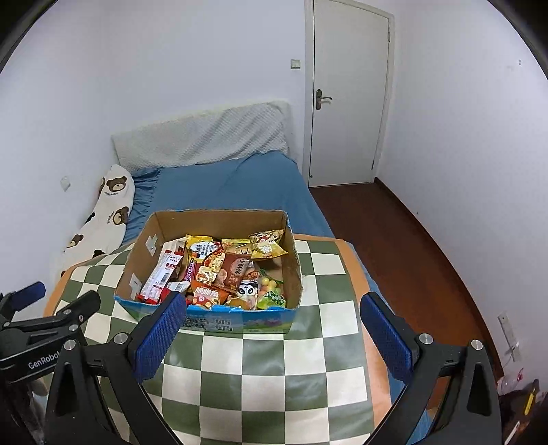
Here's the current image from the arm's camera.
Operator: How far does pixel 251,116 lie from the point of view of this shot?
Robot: Roughly 59.8 inches.
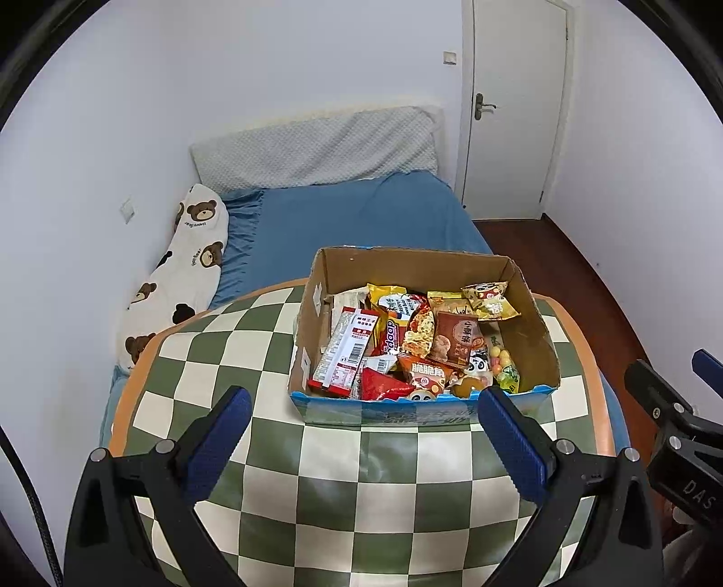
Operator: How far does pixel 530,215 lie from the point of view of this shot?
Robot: Roughly 80.5 inches.
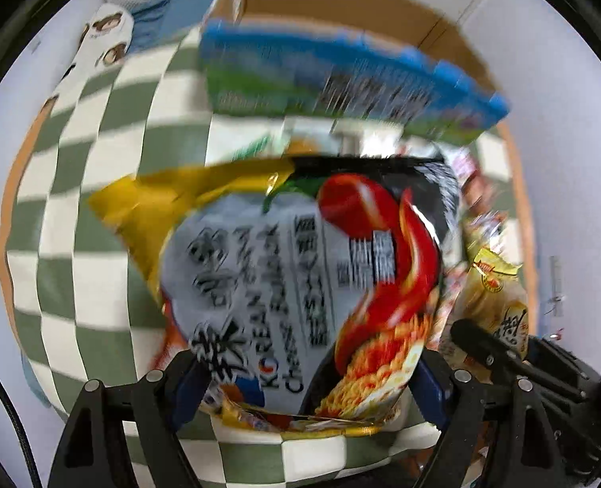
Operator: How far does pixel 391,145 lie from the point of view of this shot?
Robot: Roughly 9.3 inches.
